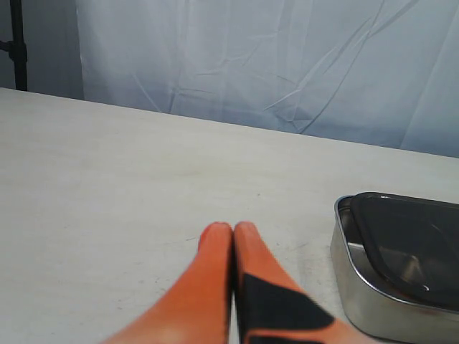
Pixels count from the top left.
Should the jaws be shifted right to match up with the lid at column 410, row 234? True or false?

true

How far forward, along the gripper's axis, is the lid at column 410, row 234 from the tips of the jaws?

approx. 21 cm

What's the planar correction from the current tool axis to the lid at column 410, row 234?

18 cm to the right; 13 cm down

